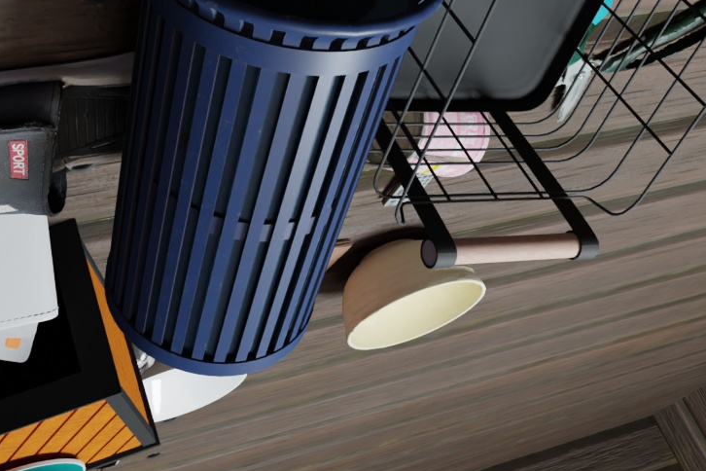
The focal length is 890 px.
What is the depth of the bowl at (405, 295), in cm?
92.6
